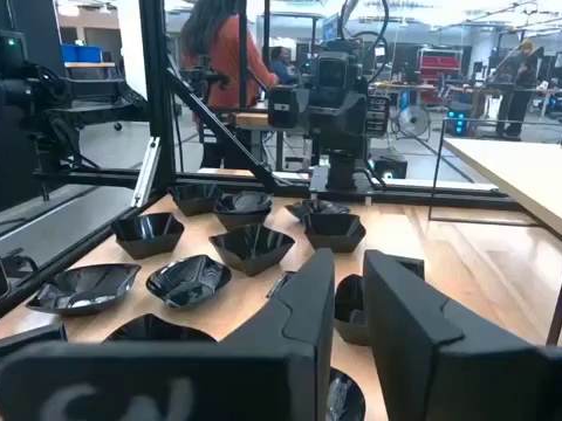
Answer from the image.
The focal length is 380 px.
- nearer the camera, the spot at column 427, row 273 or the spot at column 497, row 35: The spot at column 427, row 273
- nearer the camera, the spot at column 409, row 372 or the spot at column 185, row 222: The spot at column 409, row 372
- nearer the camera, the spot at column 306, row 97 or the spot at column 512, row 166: The spot at column 512, row 166
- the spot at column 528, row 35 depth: 315 cm
